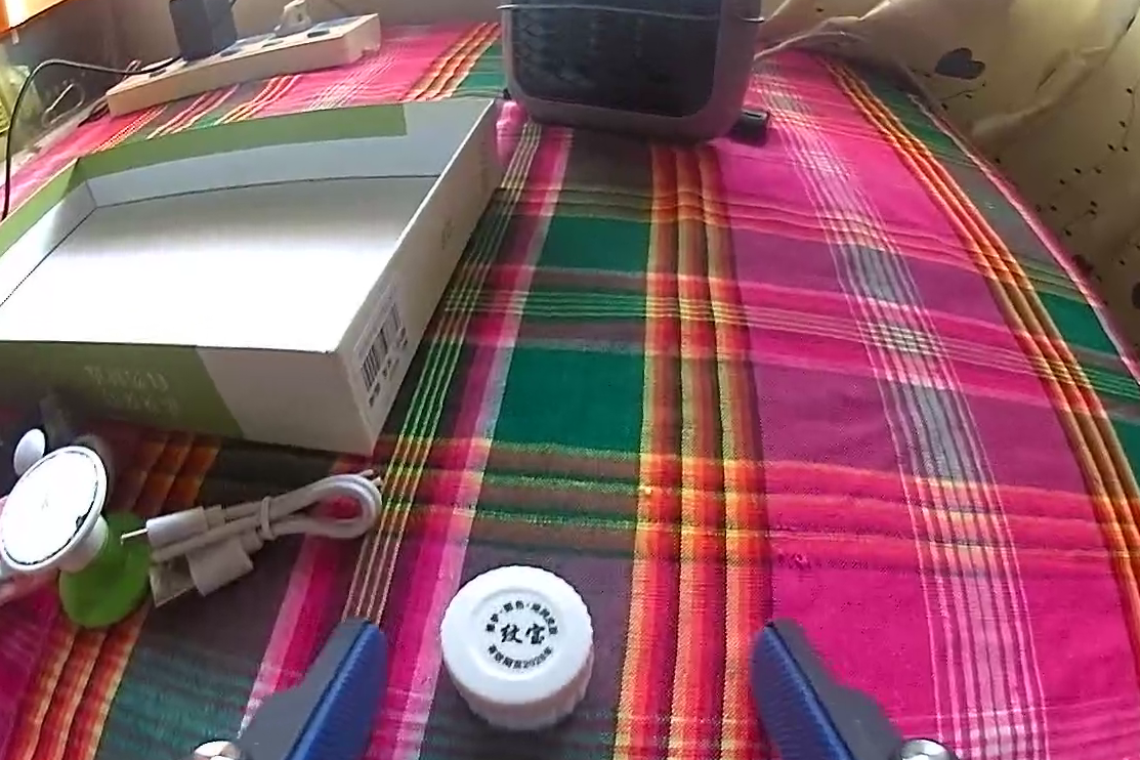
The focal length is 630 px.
1. Please give distance of the grey fan @ (635, 1) from the white round jar @ (519, 662). Round it. Spell it out.
Twenty-five centimetres
2. How wide should I open the fingers to get around the white round jar? Round it. Spell it out.
Three centimetres
3. Camera-to-grey fan range? Round it. Spell it out.
Twenty-one centimetres
